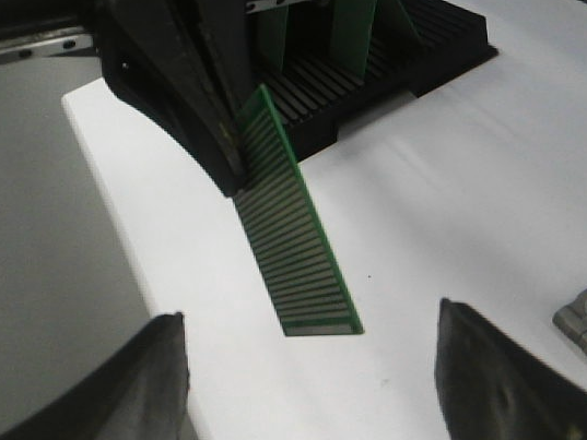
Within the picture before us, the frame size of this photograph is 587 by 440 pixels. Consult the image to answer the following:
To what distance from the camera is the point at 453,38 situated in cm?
46.8

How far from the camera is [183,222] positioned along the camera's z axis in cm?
44.0

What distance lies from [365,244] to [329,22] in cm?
24.7

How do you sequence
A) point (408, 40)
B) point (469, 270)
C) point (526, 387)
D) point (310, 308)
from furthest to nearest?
point (408, 40) > point (469, 270) > point (310, 308) > point (526, 387)

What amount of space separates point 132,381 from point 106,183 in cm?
42.8

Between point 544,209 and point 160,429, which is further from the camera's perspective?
point 544,209

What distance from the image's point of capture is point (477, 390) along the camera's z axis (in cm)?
9.3

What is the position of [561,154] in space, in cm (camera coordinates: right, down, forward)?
(20.5, -5.0, 41.0)

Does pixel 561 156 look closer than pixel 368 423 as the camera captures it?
No

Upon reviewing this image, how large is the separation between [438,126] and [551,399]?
401mm

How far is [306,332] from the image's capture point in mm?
183

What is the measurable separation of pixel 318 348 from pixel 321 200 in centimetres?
12.6

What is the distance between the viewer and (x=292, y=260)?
0.578ft

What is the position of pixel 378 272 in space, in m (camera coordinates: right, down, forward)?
(0.060, 0.037, 0.377)

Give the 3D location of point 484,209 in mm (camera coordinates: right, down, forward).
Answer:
(140, -8, 393)

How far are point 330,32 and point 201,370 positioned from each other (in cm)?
33.2

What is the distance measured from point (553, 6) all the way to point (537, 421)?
0.555 m

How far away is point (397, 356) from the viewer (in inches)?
13.27

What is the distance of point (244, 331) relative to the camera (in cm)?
36.8

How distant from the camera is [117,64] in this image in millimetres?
195

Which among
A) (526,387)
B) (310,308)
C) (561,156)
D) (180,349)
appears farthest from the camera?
(561,156)

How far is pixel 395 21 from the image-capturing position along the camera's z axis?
1.533 feet

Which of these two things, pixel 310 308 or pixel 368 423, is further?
pixel 368 423
